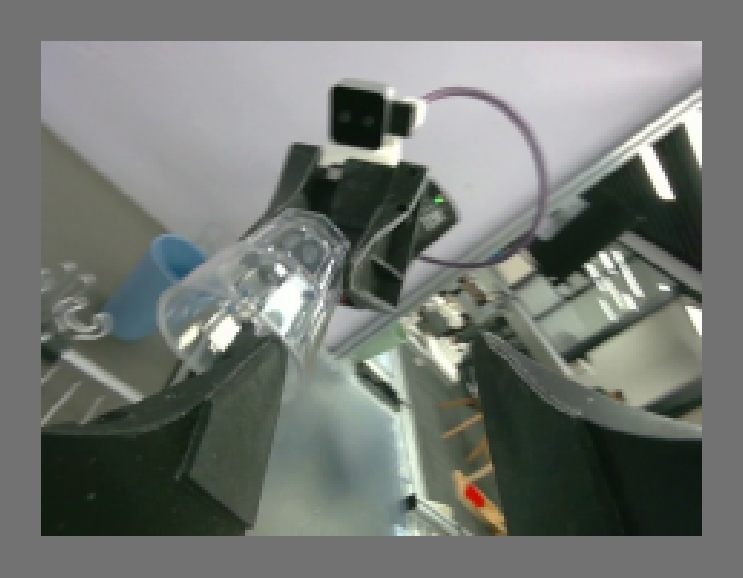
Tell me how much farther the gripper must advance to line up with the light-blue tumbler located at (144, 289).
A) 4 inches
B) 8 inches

B)

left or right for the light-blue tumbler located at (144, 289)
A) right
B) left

B)

